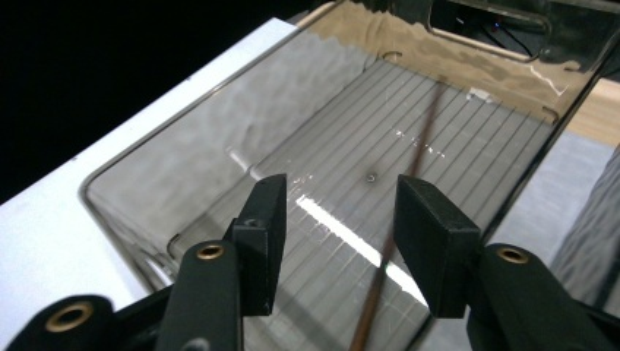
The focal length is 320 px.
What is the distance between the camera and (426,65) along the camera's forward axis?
0.882ft

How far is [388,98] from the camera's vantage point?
25.7 centimetres

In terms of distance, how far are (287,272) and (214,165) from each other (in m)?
0.083

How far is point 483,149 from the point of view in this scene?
0.217 m

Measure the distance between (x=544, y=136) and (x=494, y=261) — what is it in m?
0.202

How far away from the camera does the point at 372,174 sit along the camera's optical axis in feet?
0.717

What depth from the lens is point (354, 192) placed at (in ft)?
0.697

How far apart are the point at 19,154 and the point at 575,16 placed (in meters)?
0.530

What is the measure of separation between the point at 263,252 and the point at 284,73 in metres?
0.167

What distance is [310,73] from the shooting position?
0.233 m

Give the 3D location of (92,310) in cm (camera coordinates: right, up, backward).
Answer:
(-3.8, -2.4, -5.5)

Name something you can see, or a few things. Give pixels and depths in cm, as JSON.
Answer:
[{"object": "thin brown chopstick", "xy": [427, 125], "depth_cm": 23.7}]

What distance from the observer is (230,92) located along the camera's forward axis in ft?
0.621

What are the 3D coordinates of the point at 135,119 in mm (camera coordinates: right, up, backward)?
(-161, 52, -292)

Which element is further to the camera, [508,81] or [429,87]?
[429,87]

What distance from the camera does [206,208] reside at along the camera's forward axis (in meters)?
0.222

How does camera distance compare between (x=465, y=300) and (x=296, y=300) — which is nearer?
(x=465, y=300)

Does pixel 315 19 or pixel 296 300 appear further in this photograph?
pixel 315 19
